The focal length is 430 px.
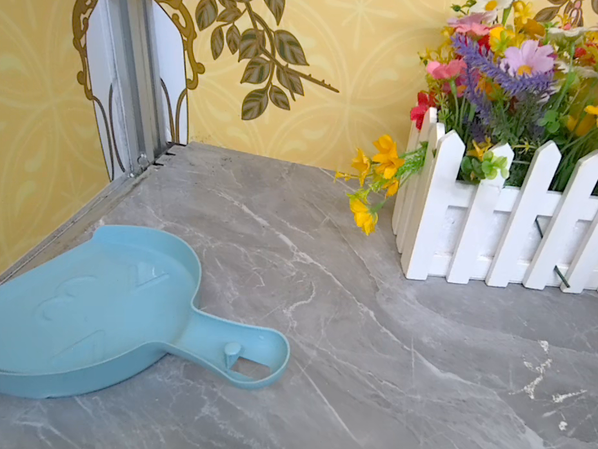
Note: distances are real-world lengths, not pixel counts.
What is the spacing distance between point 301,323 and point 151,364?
0.10 metres

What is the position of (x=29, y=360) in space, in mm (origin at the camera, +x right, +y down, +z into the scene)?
(-151, 74, 264)

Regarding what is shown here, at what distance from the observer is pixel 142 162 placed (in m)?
0.55

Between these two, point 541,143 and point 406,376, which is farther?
point 541,143

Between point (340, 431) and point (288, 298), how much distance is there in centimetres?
11.0

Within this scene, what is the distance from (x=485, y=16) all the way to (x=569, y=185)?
0.428 ft

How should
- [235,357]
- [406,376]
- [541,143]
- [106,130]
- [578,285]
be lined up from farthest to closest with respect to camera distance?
[106,130] → [578,285] → [541,143] → [406,376] → [235,357]

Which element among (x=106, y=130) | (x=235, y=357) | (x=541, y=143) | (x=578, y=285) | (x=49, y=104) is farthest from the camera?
(x=106, y=130)

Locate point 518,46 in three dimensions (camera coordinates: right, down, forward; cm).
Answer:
(14.2, -10.6, 27.3)

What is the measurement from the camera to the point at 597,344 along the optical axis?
301 millimetres

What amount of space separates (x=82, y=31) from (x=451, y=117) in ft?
1.17

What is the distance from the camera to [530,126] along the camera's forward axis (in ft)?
0.97

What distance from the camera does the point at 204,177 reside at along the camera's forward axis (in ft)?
1.55

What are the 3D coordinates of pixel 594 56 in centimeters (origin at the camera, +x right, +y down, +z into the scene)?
(20.6, -10.9, 28.8)

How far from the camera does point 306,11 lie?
474 millimetres

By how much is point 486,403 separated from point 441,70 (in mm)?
212

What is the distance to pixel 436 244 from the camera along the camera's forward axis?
1.115 ft

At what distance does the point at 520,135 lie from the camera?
11.66 inches

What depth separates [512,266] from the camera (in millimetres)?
343

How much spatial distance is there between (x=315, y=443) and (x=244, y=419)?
0.136ft

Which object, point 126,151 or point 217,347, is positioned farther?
point 126,151

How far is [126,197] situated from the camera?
425mm

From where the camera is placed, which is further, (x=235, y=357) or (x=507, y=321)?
(x=507, y=321)
